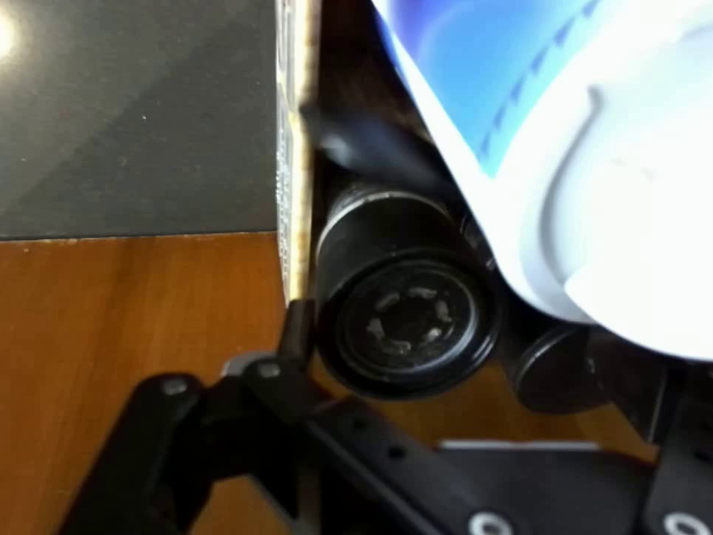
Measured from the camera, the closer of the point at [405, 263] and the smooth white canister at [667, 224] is the smooth white canister at [667, 224].
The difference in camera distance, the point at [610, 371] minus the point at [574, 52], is 6.8 cm.
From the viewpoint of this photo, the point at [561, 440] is 23.1 cm away.
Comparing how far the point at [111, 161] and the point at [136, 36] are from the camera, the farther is the point at [111, 161].
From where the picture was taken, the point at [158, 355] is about 25.0 cm away.
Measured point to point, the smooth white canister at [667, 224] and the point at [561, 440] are 16.7 cm apart.
